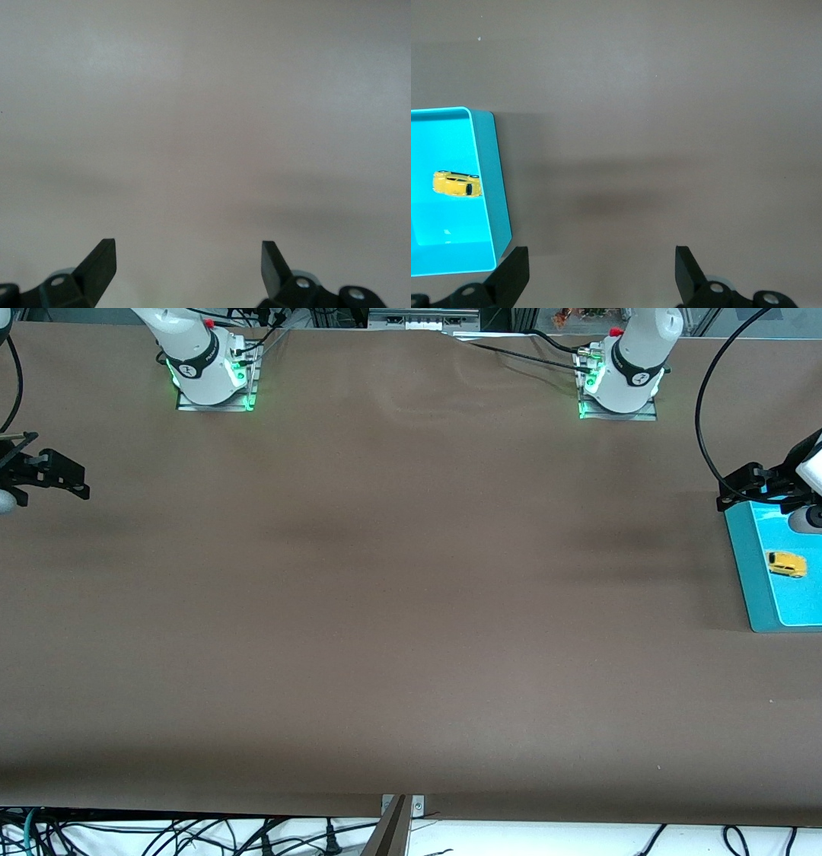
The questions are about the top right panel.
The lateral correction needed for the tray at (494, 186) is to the left.
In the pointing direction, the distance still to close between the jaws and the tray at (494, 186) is 340 millimetres.
